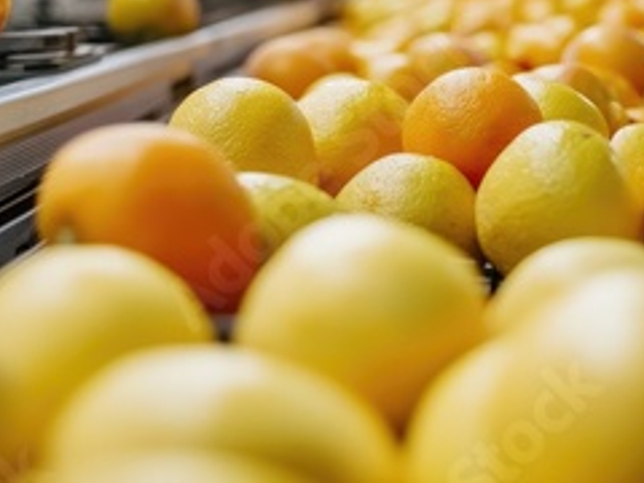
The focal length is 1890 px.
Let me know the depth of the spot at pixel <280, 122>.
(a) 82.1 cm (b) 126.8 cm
a
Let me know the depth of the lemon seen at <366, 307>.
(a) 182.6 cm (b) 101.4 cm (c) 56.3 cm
c
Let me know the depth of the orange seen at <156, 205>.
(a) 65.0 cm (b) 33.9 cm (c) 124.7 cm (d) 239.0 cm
a
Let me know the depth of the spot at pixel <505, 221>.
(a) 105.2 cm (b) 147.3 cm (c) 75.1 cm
c
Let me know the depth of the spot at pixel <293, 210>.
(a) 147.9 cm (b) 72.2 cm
b
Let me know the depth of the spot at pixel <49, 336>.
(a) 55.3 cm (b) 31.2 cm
a
